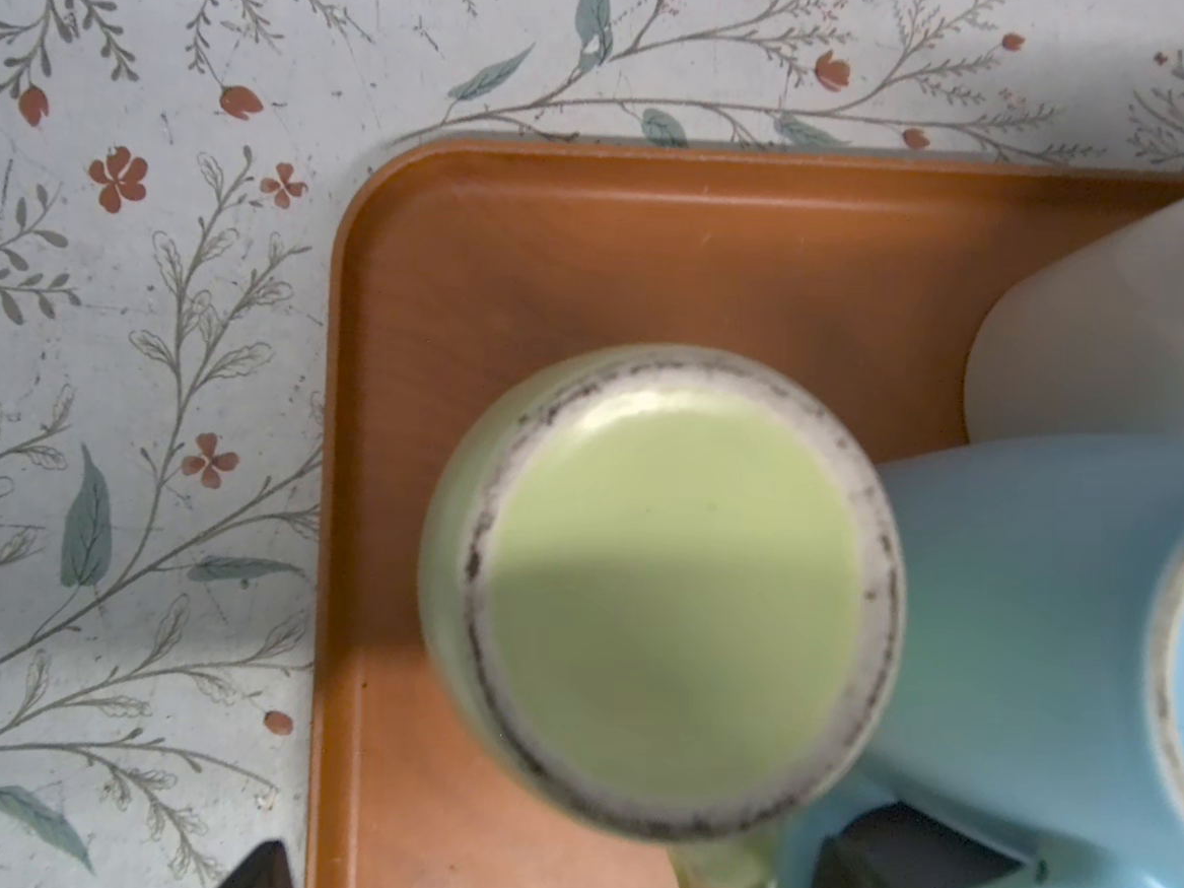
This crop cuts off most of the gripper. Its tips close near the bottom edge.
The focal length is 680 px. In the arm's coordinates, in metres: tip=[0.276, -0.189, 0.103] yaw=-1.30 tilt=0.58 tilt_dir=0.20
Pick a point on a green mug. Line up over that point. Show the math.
Green mug: pixel (671, 597)
Going straight down, the gripper lands at: (525, 732)
Gap right in the image ≈ 0.016 m
Gap up in the image ≈ 0.037 m
Image right, in the arm's axes = (cos(yaw), sin(yaw)) = (cos(-1.30), sin(-1.30)) = (0.267, -0.964)
Image up, in the arm's axes = (-sin(yaw), cos(yaw)) = (0.964, 0.267)
Move = gap right × image right + gap up × image up = 0.016 × (0.267, -0.964) + 0.037 × (0.964, 0.267) = (0.040, -0.006) m
Target = tip + move = (0.276, -0.189) + (0.040, -0.006) = (0.316, -0.195) m
Length of the move = √(0.040² + (-0.006)²) = 0.040 m
Lined up already (within 0.02 m)? 0.040 ≥ 0.02, so no
